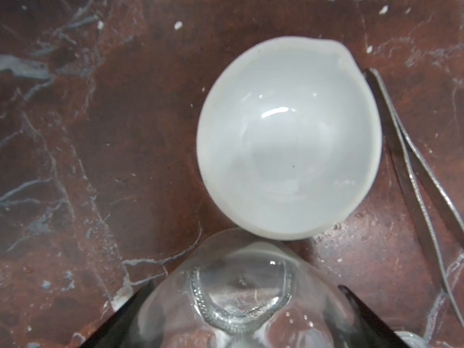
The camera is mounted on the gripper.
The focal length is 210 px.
- How far away along the pointing direction is the little white dish at 289,135 from the gripper fingertips in cm? Round it. Tell me briefly.
- Around 2 centimeters forward.
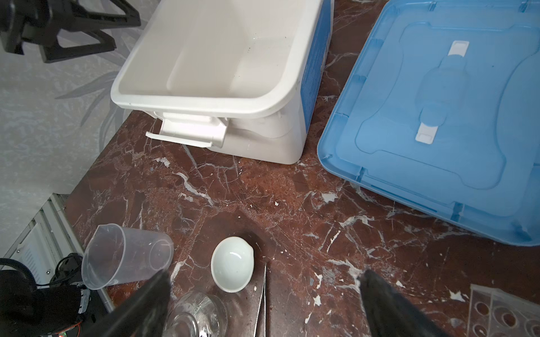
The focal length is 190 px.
- How far away along the pointing direction is the blue lid at 432,134 from the gripper fingertips in cm? Round it. Tell me briefly.
- Around 18 centimeters forward.
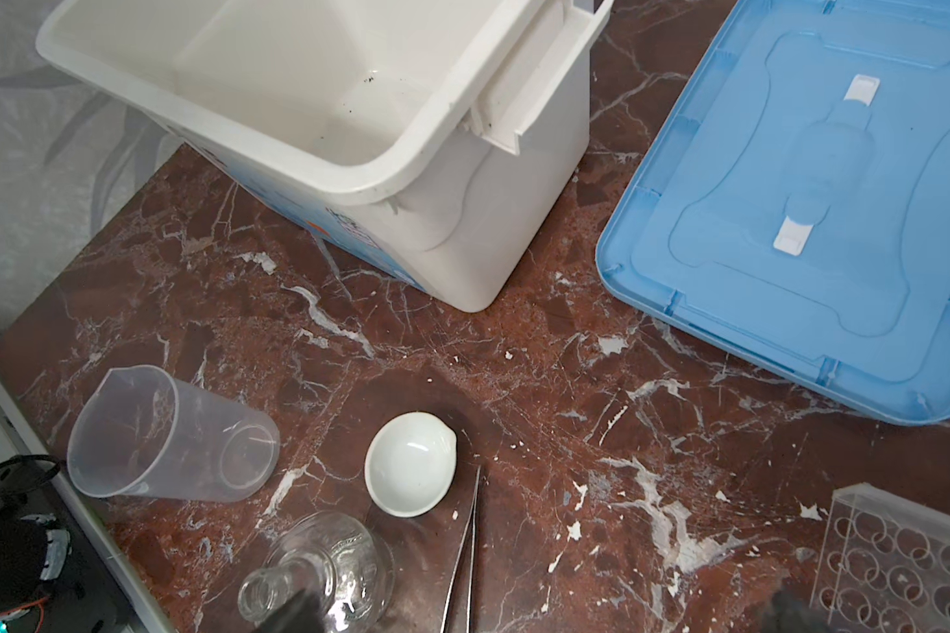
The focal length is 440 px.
- How far away along the pointing direction is the little white dish at 412,452 from the gripper fingertips in cm? Round it. Tell me briefly.
- Around 19 centimeters forward.
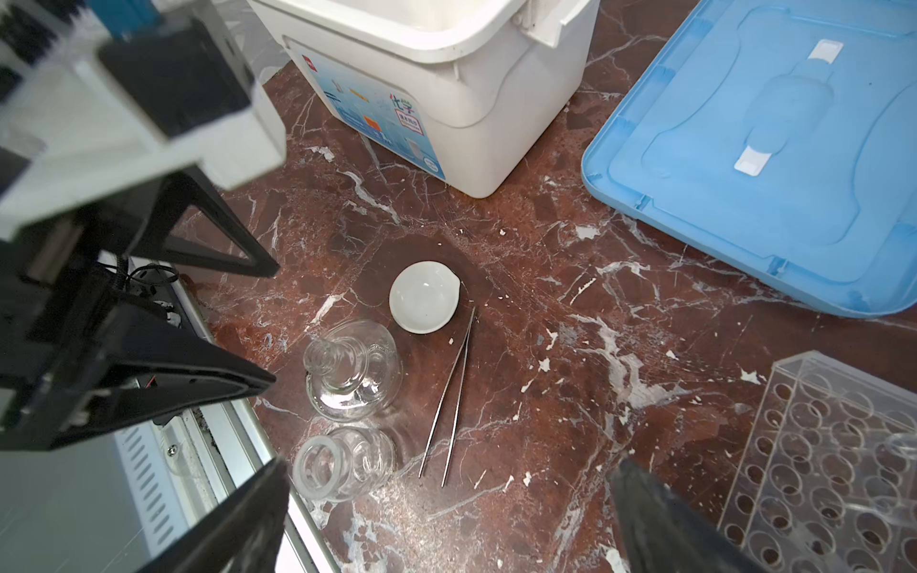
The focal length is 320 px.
- How far away along the pointing direction is the little white dish at 425,287 from the gripper fingertips in cm? Round it. Tell me briefly.
- Around 21 centimeters forward.
